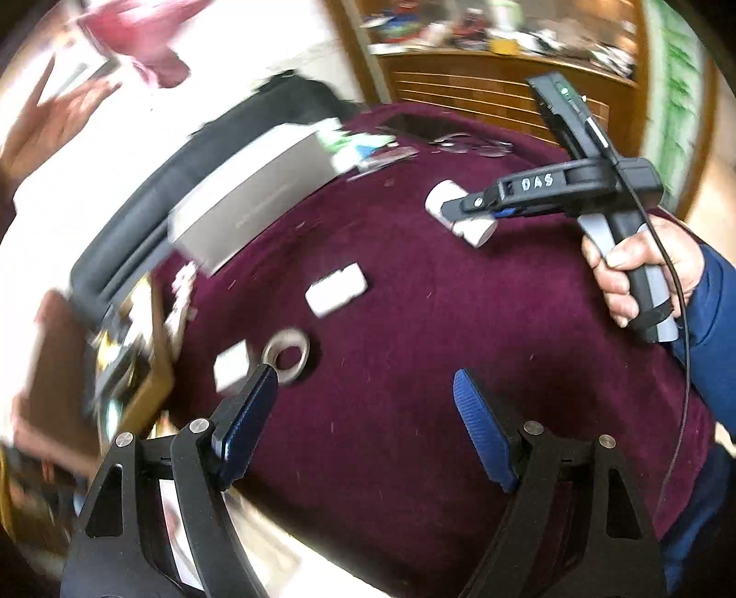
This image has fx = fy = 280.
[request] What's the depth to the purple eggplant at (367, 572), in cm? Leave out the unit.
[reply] Not found.
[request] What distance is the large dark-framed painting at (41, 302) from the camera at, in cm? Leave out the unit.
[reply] Not in view.
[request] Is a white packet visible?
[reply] Yep.
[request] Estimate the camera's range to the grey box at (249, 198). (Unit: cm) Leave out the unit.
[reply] 39.7
